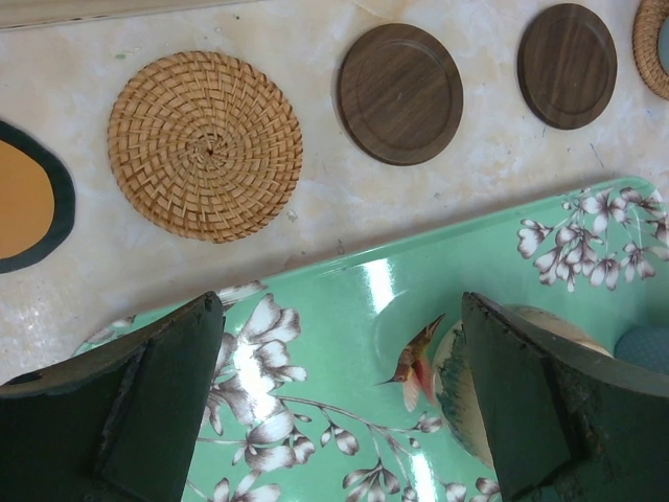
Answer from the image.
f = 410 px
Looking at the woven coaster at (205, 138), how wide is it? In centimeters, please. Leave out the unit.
10.7
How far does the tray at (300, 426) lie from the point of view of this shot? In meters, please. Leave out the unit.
0.267
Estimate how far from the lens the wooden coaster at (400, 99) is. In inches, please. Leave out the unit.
10.4
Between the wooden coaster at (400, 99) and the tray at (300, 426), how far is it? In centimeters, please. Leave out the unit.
22.3
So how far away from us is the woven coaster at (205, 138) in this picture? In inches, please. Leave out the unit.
9.2
